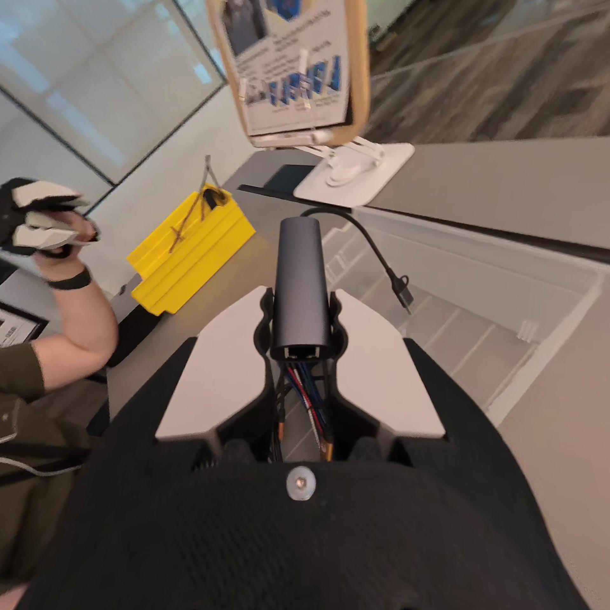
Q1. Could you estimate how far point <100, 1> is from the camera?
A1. around 7 feet

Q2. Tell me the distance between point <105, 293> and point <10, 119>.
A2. around 5 feet

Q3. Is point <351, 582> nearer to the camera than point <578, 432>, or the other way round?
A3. point <351, 582>

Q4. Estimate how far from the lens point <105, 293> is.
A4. around 9 feet

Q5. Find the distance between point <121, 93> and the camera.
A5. around 7 feet

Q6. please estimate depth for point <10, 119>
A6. around 6 feet

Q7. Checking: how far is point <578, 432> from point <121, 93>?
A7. around 11 feet

